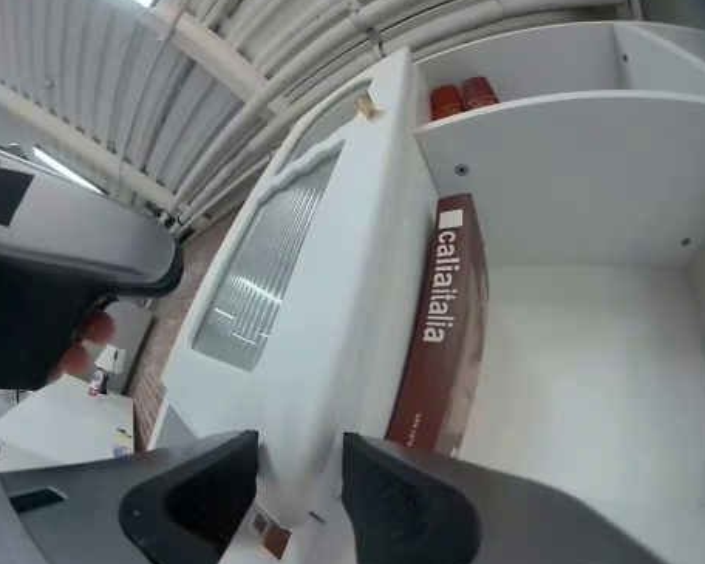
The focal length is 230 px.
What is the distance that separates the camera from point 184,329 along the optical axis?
25.9 cm

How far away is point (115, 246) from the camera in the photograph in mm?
52

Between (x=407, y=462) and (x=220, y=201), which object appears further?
(x=220, y=201)

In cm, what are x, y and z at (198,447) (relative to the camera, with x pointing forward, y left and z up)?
(5.6, 5.1, -5.6)

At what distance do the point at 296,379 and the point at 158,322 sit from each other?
224.2cm

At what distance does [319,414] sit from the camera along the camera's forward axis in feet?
0.306

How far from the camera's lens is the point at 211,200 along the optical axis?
175.5 centimetres

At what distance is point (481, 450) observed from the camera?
0.233m

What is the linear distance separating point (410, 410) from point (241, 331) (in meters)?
0.158

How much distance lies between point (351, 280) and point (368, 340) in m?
0.033

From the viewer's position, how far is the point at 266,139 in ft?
4.030

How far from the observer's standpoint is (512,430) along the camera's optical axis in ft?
0.757

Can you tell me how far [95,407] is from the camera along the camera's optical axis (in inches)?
28.04

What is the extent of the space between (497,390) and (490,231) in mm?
203

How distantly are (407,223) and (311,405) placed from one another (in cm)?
14.1

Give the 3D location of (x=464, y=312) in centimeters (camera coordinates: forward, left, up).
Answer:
(15.4, -7.6, -1.9)

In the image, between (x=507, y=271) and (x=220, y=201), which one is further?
(x=220, y=201)

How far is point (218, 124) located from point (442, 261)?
7.029 ft

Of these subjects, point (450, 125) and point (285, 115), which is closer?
point (450, 125)

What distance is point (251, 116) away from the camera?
3.621 ft

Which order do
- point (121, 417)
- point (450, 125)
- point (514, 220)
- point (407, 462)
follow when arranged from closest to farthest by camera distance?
point (407, 462) < point (450, 125) < point (514, 220) < point (121, 417)

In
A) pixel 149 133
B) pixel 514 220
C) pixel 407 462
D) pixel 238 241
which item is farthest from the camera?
pixel 149 133

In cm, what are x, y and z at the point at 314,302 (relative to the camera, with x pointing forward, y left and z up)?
(12.5, 2.0, -1.1)
